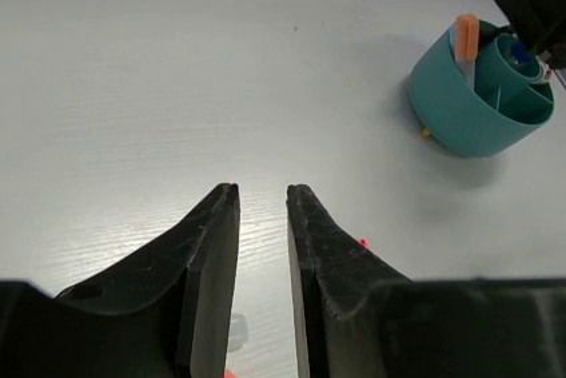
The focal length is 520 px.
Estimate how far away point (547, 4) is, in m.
0.442
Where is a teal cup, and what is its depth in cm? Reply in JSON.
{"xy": [478, 122], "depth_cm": 54.1}
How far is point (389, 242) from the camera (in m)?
0.504
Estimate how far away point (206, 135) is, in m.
0.479
